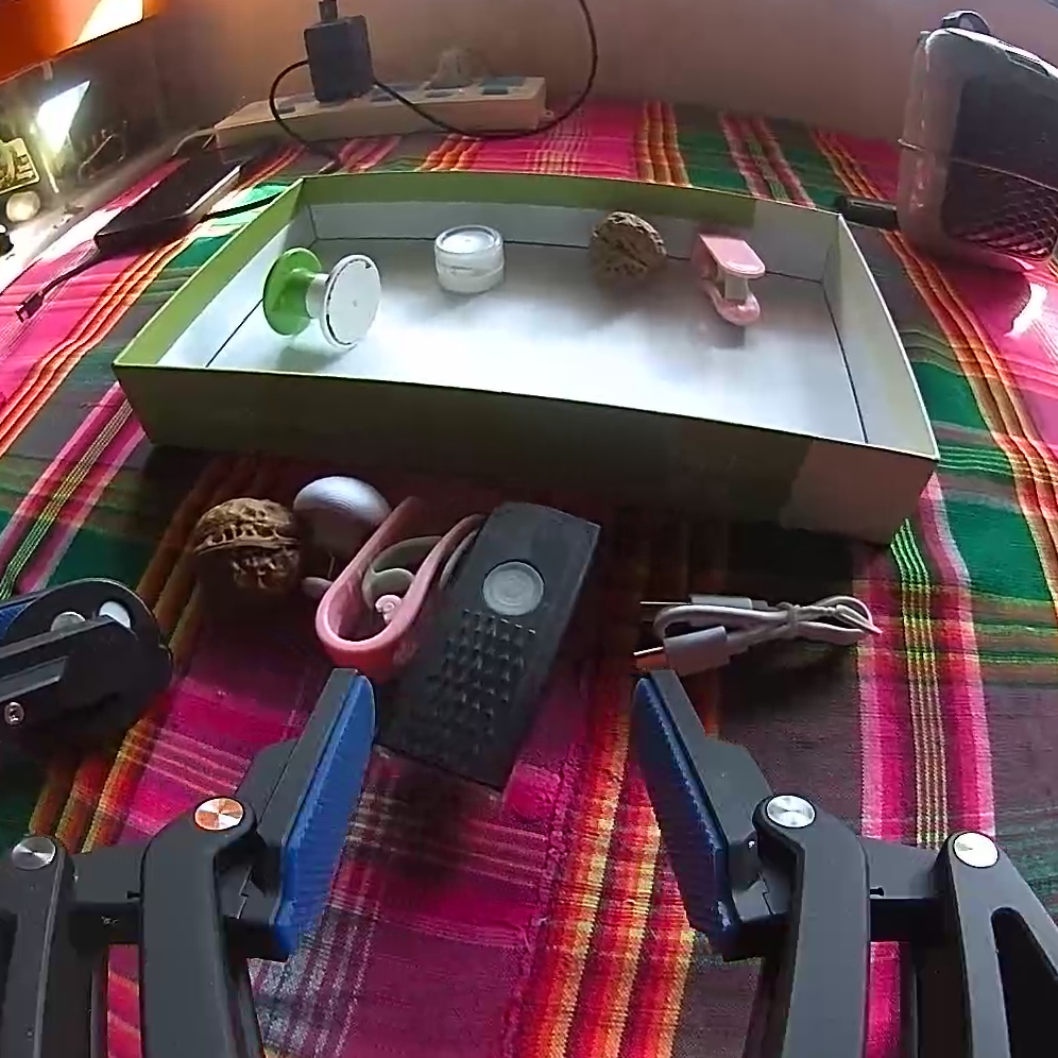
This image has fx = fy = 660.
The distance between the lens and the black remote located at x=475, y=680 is 12.5 cm.
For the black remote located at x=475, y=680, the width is 2.7 cm.
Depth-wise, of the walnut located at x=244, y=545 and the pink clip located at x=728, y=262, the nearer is the walnut.
